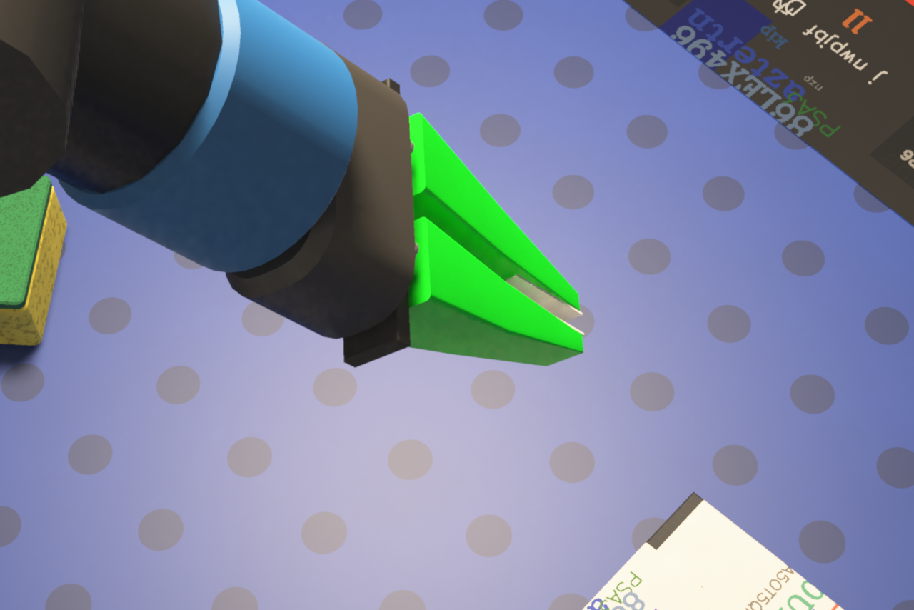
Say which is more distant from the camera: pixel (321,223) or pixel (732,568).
pixel (732,568)
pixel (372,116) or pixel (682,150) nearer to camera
pixel (372,116)
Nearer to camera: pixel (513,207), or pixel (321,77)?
pixel (321,77)
